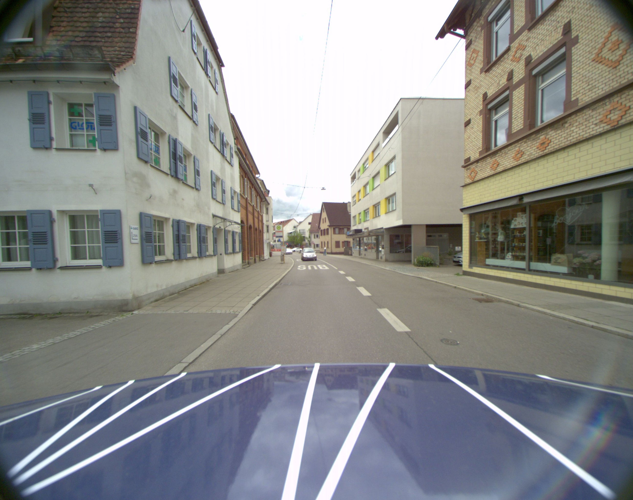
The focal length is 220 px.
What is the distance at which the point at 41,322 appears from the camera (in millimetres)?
5123

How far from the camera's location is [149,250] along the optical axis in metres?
5.99

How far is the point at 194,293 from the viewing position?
315 inches

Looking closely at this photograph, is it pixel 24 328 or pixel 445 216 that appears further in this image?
pixel 445 216

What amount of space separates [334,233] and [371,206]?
20223 millimetres

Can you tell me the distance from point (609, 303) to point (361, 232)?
23677mm

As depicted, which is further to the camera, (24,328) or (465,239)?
(465,239)

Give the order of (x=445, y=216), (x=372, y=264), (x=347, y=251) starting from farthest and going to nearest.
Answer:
(x=347, y=251) → (x=372, y=264) → (x=445, y=216)

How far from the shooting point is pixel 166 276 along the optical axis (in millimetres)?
6875

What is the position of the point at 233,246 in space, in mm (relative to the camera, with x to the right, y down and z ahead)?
(-5083, -339, 13441)

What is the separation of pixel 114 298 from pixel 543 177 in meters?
11.9

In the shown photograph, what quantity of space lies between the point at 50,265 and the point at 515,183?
13.1 meters

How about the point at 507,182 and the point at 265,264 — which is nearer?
the point at 507,182

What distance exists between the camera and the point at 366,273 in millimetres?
13309

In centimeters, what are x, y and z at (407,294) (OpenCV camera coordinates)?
(308, 141, 758)

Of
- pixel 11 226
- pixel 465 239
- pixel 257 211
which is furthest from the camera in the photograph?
pixel 257 211

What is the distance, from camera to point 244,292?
26.2 ft

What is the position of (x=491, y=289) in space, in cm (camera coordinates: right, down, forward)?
(583, 124, 745)

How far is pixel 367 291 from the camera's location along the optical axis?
8.07 m

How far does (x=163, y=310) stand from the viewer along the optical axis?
19.4ft

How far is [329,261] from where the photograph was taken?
79.5 ft

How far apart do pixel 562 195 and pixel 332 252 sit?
3899cm

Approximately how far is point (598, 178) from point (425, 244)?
1197 cm
